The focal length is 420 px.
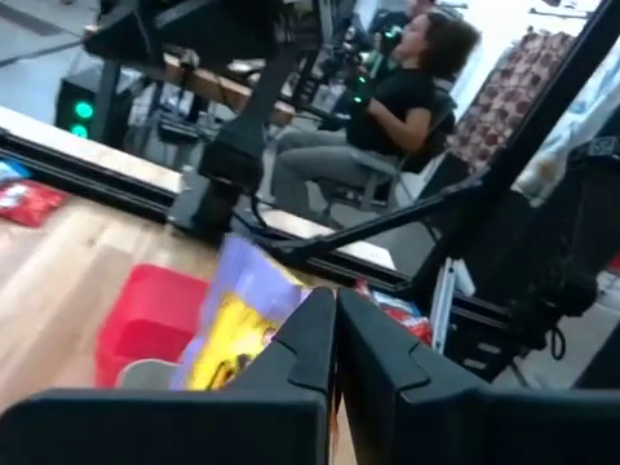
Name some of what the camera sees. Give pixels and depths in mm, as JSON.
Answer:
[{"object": "seated person", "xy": [394, 96], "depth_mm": 1919}]

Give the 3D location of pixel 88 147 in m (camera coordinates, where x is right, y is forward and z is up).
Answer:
(-0.371, 0.688, 0.141)

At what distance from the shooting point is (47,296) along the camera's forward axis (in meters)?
0.421

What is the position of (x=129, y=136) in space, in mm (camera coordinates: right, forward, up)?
(-968, 2216, 515)

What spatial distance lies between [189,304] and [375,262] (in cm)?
42.2

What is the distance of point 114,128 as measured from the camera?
5.977 feet

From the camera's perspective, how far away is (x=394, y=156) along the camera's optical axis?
6.815 feet

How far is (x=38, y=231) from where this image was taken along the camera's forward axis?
0.491m

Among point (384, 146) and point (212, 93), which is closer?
point (212, 93)

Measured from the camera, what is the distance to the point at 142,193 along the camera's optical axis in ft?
2.087

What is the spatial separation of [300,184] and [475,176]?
1.548m

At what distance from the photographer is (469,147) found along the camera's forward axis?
3633 millimetres

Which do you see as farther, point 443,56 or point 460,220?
point 443,56

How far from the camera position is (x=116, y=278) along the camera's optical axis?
483 millimetres

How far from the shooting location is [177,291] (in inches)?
16.69

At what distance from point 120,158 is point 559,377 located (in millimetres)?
2570

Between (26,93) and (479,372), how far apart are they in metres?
3.086

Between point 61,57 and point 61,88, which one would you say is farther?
point 61,57
